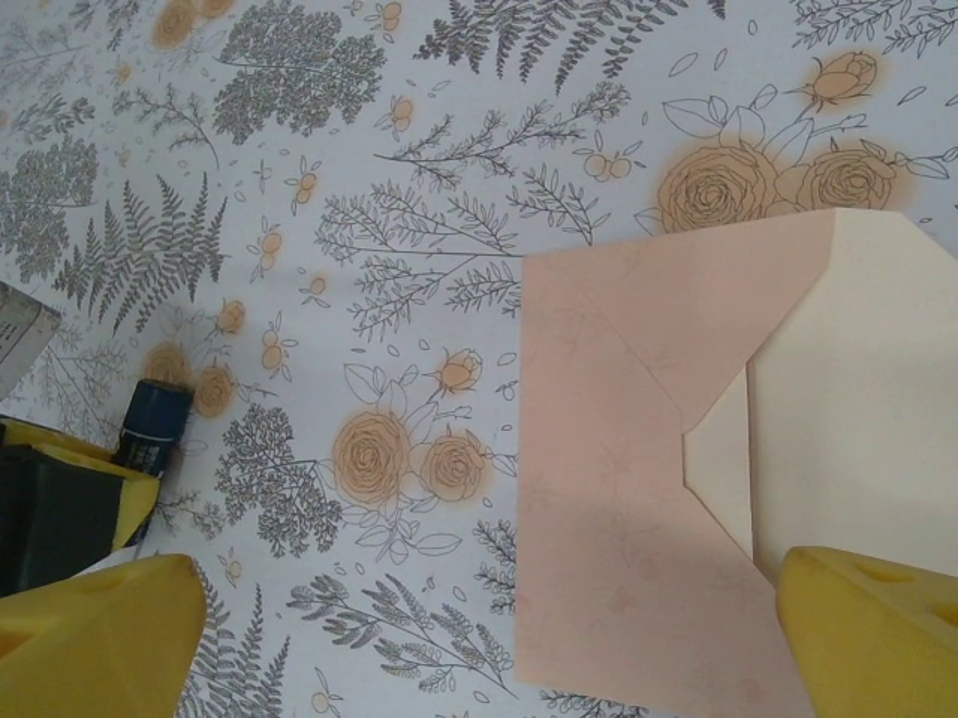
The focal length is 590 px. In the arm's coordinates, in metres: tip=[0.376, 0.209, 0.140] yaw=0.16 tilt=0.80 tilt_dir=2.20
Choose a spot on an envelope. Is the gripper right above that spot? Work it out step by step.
Envelope: at (629, 450)
Spot straight below the gripper: (637, 539)
Error right in the image ~ 0.000 m
Error up in the image ~ 0.029 m
Image right, in the arm's axes = (cos(yaw), sin(yaw)) = (cos(0.16), sin(0.16)) = (0.987, 0.159)
Image up, in the arm's axes = (-sin(yaw), cos(yaw)) = (-0.159, 0.987)
Move = error right * image right + error up * image up = 0.000 * (0.987, 0.159) + 0.029 * (-0.159, 0.987) = (-0.005, 0.029) m
Target = tip + move = (0.376, 0.209) + (-0.005, 0.029) = (0.371, 0.238) m
Distance to move = sqrt((-0.005)**2 + 0.029**2) = 0.029 m
Lined up (within 0.02 m)? 0.029 >= 0.02, so no
